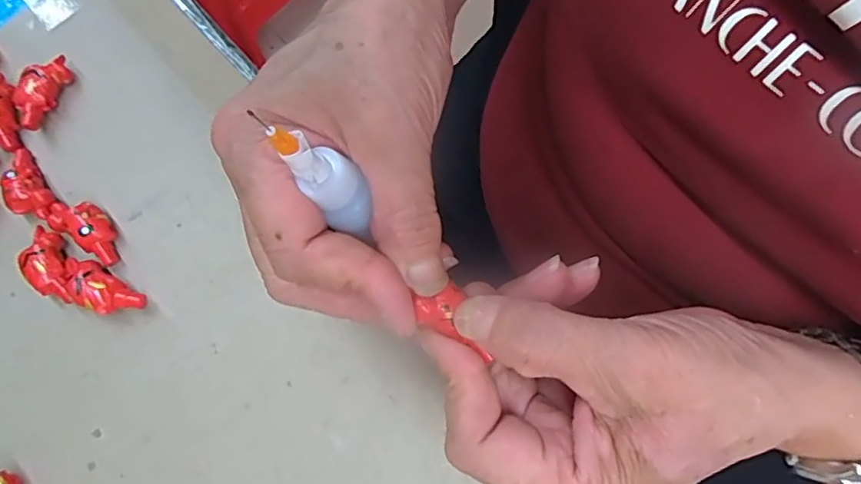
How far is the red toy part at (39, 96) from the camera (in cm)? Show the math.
Opposite edges: (65, 56), (19, 123)
Real size ≈ 3.9 cm
Size in the image = √((65 − 19)² + (123 − 56)²) = 81 px
Focal length ≈ 580 px
Distance from the camera = focal length × real size ÷ size in the image = 580 × 3.9 ÷ 81 = 27.9 cm
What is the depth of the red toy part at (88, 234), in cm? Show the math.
Opposite edges: (68, 208), (120, 260)
Real size ≈ 3.4 cm
Size in the image = √((120 − 68)² + (260 − 208)²) = 74 px
Distance from the camera = focal length × real size ÷ size in the image = 580 × 3.4 ÷ 74 = 26.6 cm
